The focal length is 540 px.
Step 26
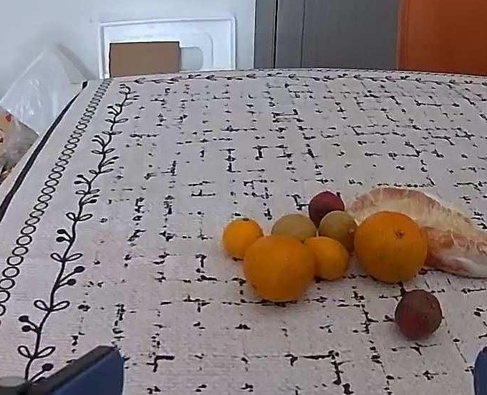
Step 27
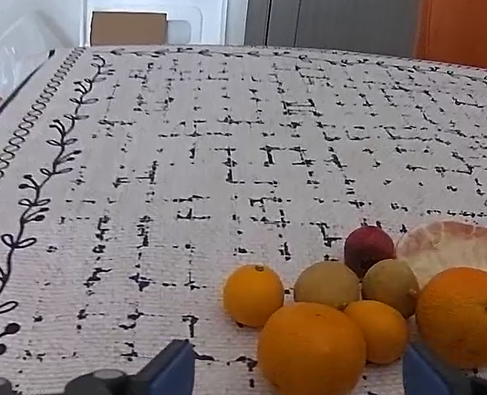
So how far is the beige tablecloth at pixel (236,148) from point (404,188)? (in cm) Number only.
10.5

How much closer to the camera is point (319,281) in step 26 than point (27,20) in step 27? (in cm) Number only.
116.6

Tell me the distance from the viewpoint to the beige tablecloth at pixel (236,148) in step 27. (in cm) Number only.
33.1

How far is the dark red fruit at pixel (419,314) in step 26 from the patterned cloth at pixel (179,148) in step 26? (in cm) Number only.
26.2

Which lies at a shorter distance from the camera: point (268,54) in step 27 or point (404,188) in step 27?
point (404,188) in step 27

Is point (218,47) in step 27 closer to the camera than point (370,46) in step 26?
Yes

